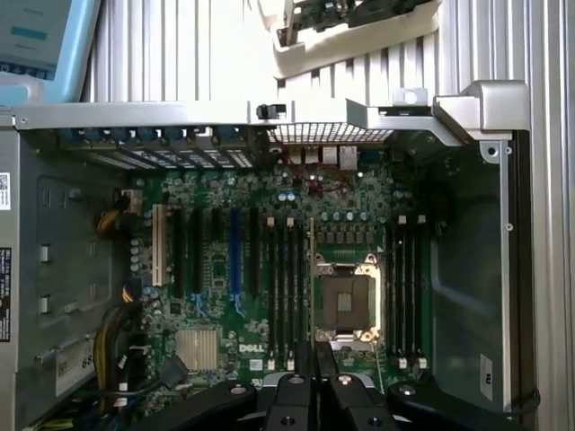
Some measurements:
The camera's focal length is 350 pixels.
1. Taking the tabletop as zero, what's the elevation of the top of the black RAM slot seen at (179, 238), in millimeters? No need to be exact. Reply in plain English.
Its top is 20 mm up.
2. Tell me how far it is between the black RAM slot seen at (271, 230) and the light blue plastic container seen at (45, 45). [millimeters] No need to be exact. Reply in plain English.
Roughly 318 mm in a straight line.
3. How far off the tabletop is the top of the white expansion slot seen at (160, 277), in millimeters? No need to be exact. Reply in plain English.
Its top is 31 mm up.
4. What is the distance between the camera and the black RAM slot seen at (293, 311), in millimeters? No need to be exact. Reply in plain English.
The depth is 380 mm.
